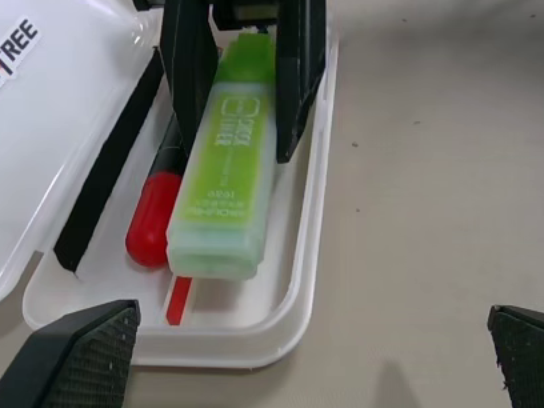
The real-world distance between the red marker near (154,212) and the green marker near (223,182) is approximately 33 millimetres.
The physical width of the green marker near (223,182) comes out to 25 millimetres.
